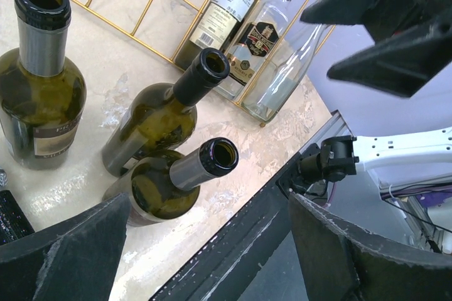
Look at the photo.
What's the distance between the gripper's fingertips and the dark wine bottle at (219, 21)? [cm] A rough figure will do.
43 cm
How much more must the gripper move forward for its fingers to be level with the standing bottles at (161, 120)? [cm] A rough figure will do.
13 cm
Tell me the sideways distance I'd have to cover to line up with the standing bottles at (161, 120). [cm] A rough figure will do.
left 6 cm
